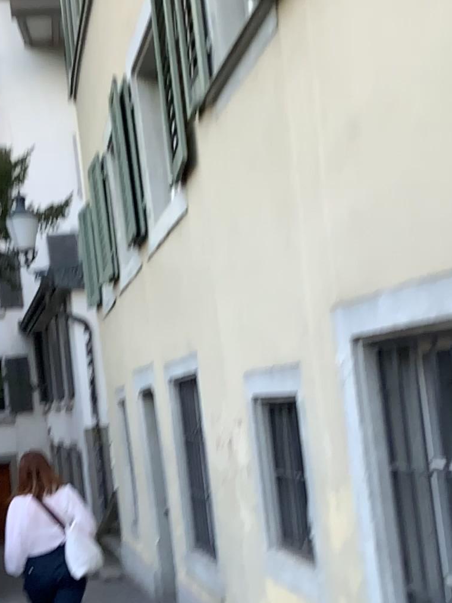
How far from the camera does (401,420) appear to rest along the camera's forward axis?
129 inches

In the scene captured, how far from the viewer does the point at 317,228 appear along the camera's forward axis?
3523 millimetres

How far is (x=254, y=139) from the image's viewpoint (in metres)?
4.32

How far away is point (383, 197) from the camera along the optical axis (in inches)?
114

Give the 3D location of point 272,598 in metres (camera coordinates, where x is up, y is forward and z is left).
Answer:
(-1.52, 4.73, -0.24)

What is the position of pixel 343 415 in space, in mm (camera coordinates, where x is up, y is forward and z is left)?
(-420, 3438, -432)

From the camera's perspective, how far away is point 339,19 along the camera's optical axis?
315 centimetres

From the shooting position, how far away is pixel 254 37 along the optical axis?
4.15 m

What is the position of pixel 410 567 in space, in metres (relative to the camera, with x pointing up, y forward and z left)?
(-0.92, 3.20, -0.64)

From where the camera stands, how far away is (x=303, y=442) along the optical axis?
3945 mm

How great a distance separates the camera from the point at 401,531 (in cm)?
325

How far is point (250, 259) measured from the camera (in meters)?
4.57
